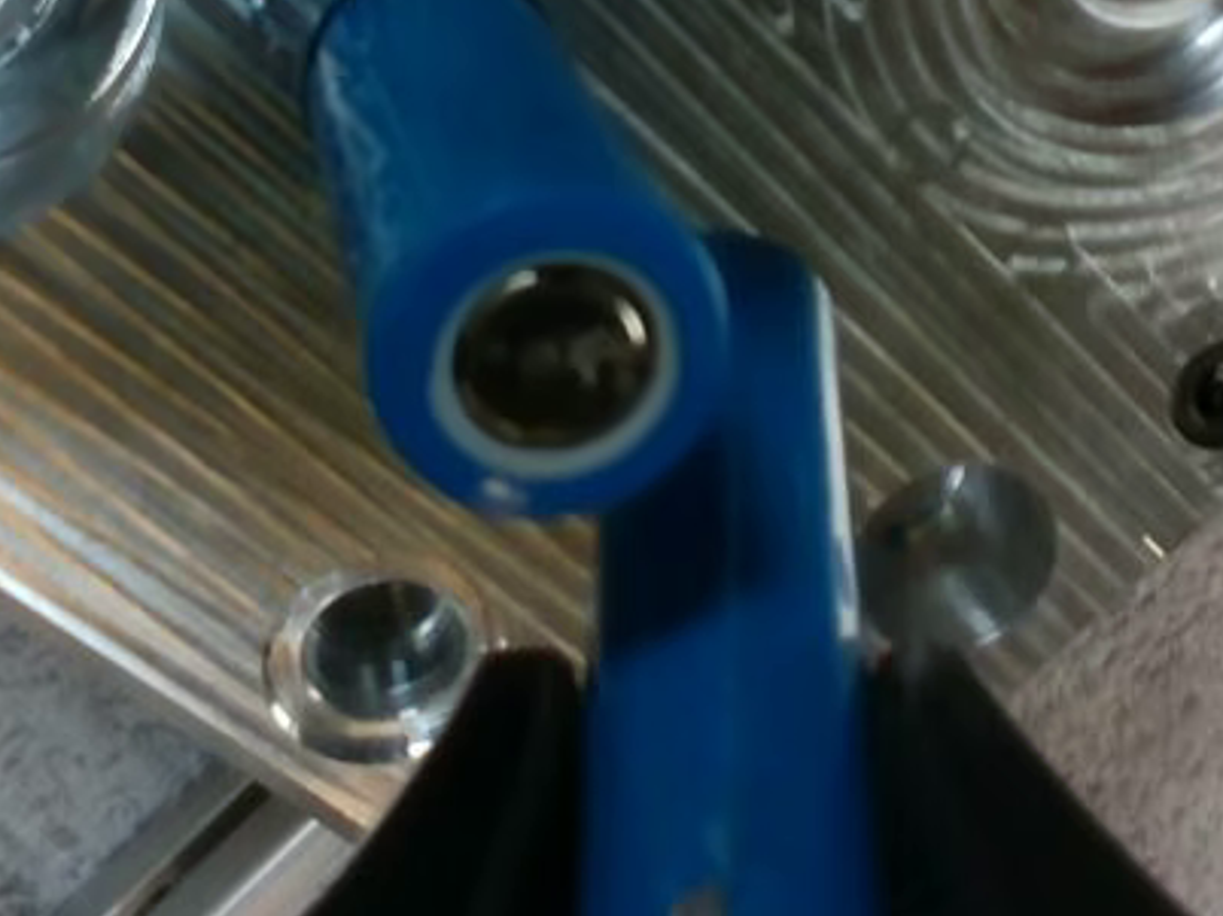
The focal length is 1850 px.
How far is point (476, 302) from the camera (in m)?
0.09
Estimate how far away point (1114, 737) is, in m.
0.25
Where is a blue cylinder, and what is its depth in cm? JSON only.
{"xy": [543, 305], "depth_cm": 9.2}
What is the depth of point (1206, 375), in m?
0.16
